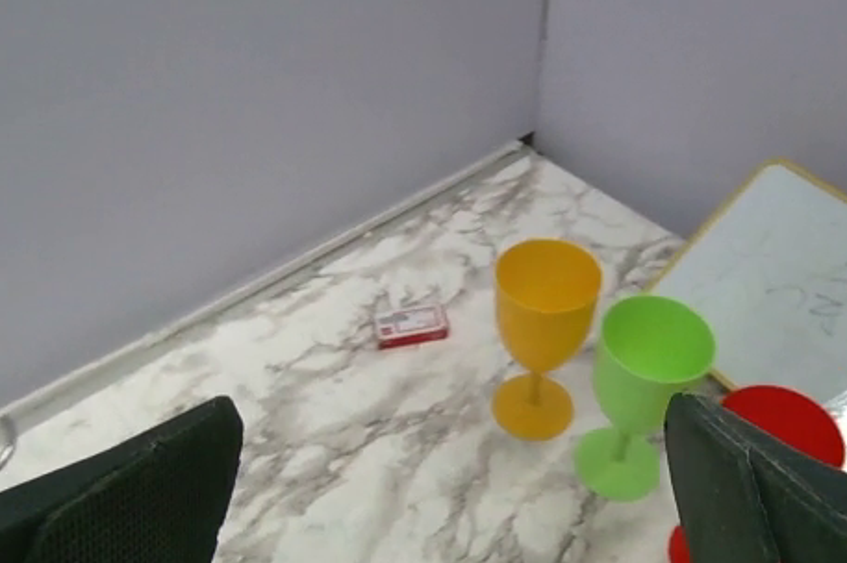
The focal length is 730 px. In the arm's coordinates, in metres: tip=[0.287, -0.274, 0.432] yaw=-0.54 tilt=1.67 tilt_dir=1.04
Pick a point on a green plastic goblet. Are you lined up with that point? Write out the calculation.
Green plastic goblet: pixel (657, 347)
Going straight down, the gripper lands: below the picture
Error right in the picture: about 0.152 m
Error up in the picture: about 0.289 m
Picture right, in the arm's axes = (cos(yaw), sin(yaw)) = (cos(-0.54), sin(-0.54)) = (0.858, -0.514)
Picture up, in the arm's axes = (-sin(yaw), cos(yaw)) = (0.514, 0.858)
Move = error right * picture right + error up * picture up = 0.152 * (0.858, -0.514) + 0.289 * (0.514, 0.858) = (0.279, 0.170) m
Goal = tip + move = (0.287, -0.274) + (0.279, 0.170) = (0.566, -0.104) m
Length of the move = sqrt(0.279^2 + 0.170^2) = 0.327 m
Lined up (within 0.02 m)? 0.327 >= 0.02, so no
